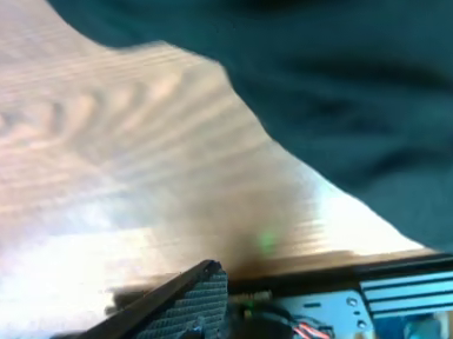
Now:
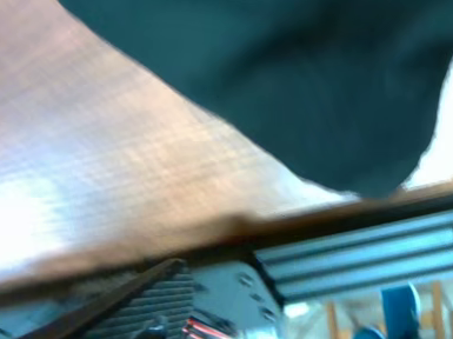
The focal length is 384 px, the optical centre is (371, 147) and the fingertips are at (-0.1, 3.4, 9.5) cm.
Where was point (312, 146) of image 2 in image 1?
[423, 222]
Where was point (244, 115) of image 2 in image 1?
[375, 197]
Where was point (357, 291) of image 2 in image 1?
[431, 309]
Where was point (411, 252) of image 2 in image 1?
out of view
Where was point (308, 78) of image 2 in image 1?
[428, 180]
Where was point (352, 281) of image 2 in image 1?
[430, 303]
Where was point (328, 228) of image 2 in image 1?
[418, 268]
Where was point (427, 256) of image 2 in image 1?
out of view
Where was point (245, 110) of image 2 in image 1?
[378, 194]
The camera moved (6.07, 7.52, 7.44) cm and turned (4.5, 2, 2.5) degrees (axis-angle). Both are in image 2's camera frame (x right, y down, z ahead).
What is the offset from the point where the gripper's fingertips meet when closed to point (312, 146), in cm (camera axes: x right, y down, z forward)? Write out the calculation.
Same point in image 1: (423, 222)
Lens distortion: small
With the camera's turn undone = (423, 222) rotated by (-4.5, -2, -2.5) degrees = (414, 251)
Parallax in y = 251 - 146 = 105 px
Pixels from centre = 251 - 147 = 104 px
Depth = (focal length · move down - pixels from centre · move ahead) / parallax = (384 · 7.52 - 104 · 7.44) / 105 = (2887.68 - 773.76) / 105 = 2113.92 / 105 = 20.1 cm
Right of the camera = (x - centre x) · depth / focal length = (312 - 371) · 20.1 / 384 = -3.1 cm
Down from the camera = (y - centre y) · depth / focal length = (146 - 147) · 20.1 / 384 = -0.1 cm
From the fingertips = (right, down, depth) - fingertips = (-3.1, -0.1, 20.1) - (-0.1, 3.4, 9.5) = (-3.0, -3.5, 10.6) cm
Would closing now pinch that exact spot? no
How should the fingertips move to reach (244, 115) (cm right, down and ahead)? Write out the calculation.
Same point in image 1: (375, 197)
Lens distortion: small
With the camera's turn undone = (375, 197) rotated by (-4.5, -2, -2.5) degrees = (364, 228)
Parallax in x = 364 - 244 = 120 px
Pixels from centre = 364 - 371 = -7 px
Depth = (focal length · move right - pixels from centre · move ahead) / parallax = (384 · 6.07 - (-7) · 7.44) / 120 = (2330.88 - (-52.08)) / 120 = 2382.96 / 120 = 19.9 cm
Right of the camera = (x - centre x) · depth / focal length = (244 - 371) · 19.9 / 384 = -6.6 cm
Down from the camera = (y - centre y) · depth / focal length = (115 - 147) · 19.9 / 384 = -1.7 cm
From the fingertips = (right, down, depth) - fingertips = (-6.6, -1.7, 19.9) - (-0.1, 3.4, 9.5) = (-6.5, -5.1, 10.4) cm
Would closing now pinch that exact spot? no
